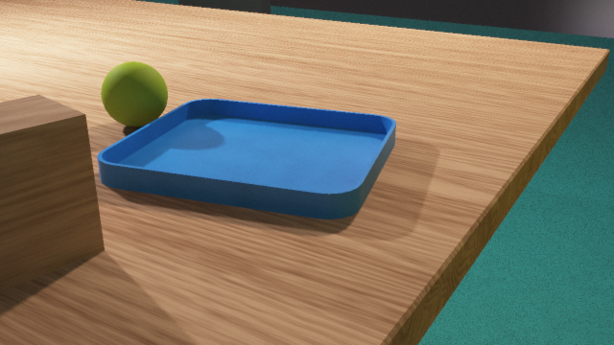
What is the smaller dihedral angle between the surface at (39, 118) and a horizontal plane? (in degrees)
0
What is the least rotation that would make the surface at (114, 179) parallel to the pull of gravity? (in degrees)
0
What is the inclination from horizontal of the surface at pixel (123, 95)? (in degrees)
76
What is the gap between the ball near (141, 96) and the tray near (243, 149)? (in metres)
0.009
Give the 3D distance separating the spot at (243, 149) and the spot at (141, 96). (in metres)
0.097
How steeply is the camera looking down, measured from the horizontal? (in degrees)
23
